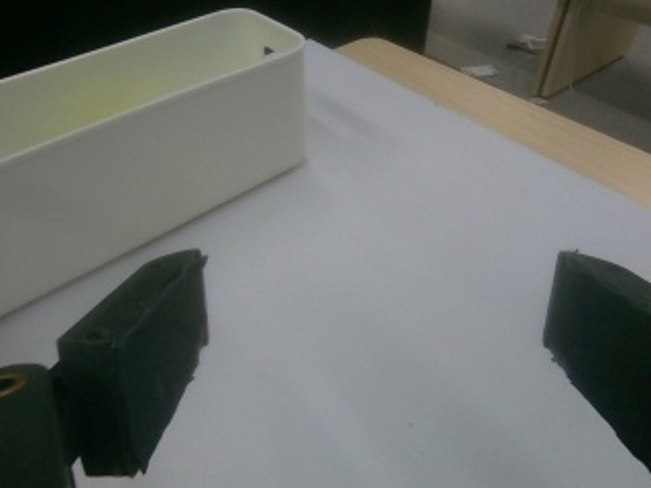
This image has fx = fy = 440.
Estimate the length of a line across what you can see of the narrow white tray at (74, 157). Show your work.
True size ≈ 13.0 cm
Edges: (68, 60), (126, 249)
Size in the image = √((126 - 68)² + (249 - 60)²) = 198 px
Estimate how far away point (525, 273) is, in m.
0.274
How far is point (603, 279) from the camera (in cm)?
8.2
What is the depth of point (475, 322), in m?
0.253
